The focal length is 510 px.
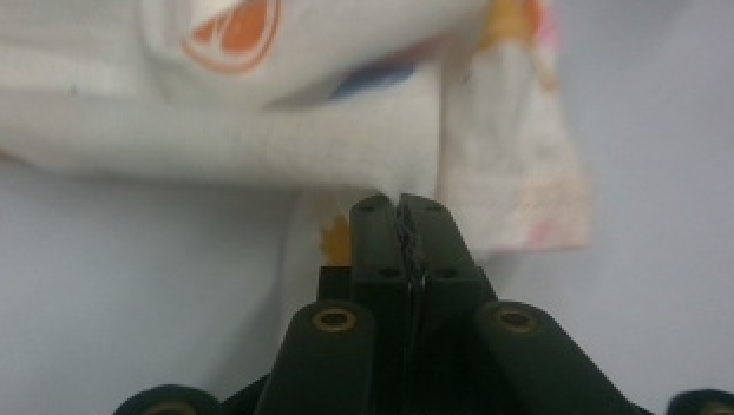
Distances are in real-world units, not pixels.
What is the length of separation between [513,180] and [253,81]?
2.27 inches

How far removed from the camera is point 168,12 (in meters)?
0.150

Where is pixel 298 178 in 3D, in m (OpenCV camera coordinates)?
(-0.015, -0.006, 0.109)

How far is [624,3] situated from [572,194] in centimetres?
12.0

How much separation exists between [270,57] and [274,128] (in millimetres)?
16

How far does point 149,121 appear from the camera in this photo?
0.343 ft

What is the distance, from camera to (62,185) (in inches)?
5.57

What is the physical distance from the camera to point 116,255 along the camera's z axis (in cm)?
13.3

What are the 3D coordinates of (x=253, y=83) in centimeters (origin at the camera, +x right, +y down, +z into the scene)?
(-2.4, -2.7, 11.0)

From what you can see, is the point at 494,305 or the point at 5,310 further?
the point at 5,310

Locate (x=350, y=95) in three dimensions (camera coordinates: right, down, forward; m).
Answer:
(-0.004, -0.024, 0.112)

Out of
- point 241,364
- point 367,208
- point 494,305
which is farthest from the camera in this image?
point 241,364

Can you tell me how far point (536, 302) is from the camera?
0.436 feet

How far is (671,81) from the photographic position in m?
0.170

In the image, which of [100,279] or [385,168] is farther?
[100,279]

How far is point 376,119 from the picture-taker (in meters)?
0.106

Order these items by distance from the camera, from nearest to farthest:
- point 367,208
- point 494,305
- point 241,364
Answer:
point 494,305 < point 367,208 < point 241,364

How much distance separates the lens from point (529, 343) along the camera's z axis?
0.227 ft

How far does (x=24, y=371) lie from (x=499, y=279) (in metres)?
0.120

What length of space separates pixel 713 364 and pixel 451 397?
0.087 meters

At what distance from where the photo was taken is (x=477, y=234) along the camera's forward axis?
101 mm

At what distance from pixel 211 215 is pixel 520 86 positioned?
86mm
